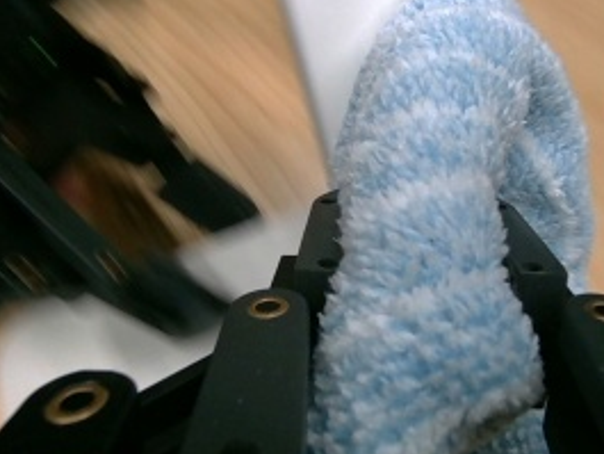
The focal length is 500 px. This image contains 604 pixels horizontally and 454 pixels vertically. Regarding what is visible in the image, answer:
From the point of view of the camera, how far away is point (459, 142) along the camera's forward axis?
7.9 cm

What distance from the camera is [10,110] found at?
6.47 inches

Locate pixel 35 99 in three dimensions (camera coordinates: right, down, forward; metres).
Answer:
(-0.082, -0.040, 0.165)

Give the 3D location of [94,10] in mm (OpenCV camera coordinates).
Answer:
(-110, -116, 279)

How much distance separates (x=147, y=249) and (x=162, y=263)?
59mm

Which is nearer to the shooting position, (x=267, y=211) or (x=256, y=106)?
(x=267, y=211)

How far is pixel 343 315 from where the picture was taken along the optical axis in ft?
0.24

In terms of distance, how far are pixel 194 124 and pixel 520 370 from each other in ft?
0.68

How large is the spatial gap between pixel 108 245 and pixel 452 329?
0.11m

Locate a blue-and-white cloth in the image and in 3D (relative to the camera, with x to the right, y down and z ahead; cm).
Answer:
(456,206), at (2.4, -0.3, 7.4)

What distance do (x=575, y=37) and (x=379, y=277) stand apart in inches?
11.15

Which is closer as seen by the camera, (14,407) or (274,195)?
(14,407)

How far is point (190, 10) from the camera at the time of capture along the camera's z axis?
281mm

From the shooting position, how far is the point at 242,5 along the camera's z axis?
0.28m

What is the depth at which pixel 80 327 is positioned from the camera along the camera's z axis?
196 mm

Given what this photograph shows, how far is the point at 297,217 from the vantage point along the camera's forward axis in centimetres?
21.8

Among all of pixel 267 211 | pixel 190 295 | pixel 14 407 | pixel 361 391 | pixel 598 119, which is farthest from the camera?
pixel 598 119

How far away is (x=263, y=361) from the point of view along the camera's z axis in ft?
0.20
